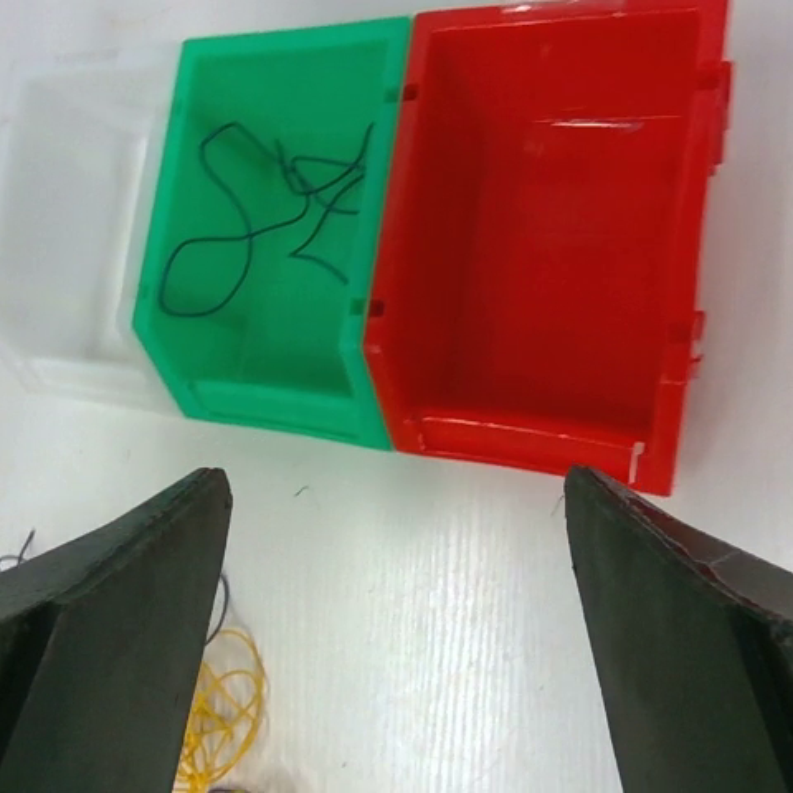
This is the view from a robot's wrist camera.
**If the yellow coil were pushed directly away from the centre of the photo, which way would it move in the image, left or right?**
left

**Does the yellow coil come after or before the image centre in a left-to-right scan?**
before

